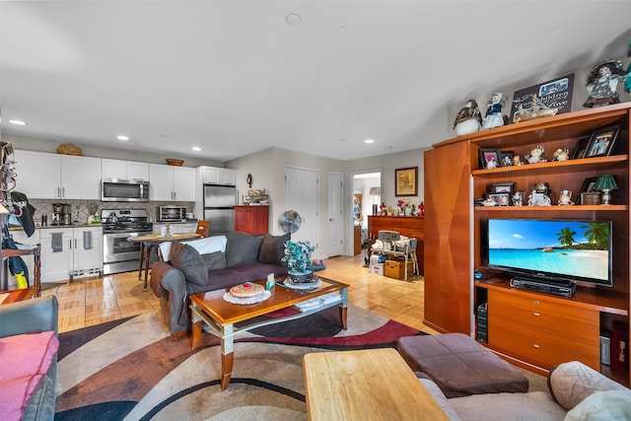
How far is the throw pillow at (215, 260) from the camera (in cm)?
300.1
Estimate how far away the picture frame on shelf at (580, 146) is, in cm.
192.5
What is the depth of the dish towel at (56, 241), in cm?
393.2
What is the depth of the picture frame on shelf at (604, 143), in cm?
172.3
